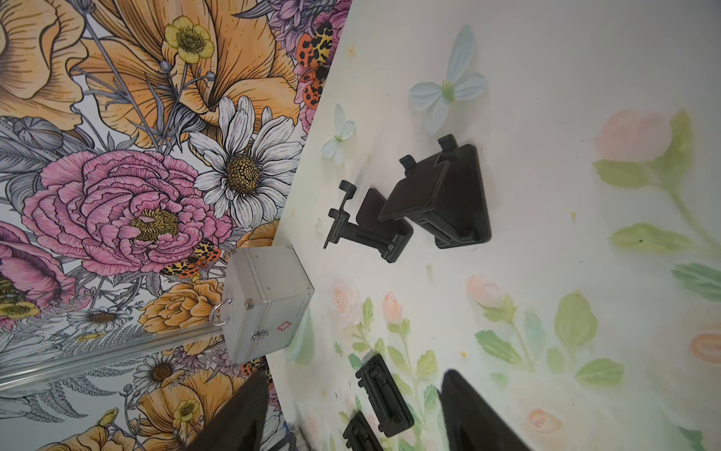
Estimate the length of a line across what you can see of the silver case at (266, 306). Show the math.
Real span ≈ 27.6 cm
Opposite edges: (263, 247), (269, 352)
Apparent span = √((269 - 263)² + (352 - 247)²) = 105 px
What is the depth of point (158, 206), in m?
0.546
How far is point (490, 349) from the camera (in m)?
0.310
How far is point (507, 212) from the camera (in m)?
0.285
